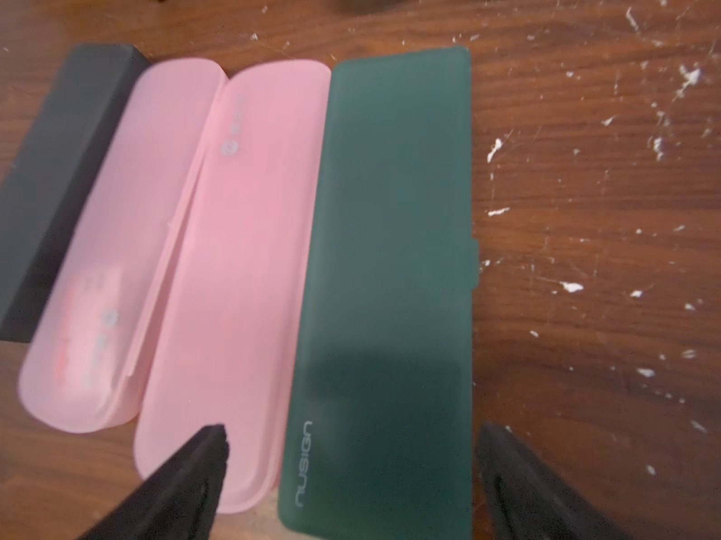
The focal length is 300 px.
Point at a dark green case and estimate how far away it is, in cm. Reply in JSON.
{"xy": [394, 211], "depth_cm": 13.9}
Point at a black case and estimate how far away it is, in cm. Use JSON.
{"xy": [34, 202], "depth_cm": 20.3}
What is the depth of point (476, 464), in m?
0.12
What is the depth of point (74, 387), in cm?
16.5
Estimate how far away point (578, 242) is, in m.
0.14
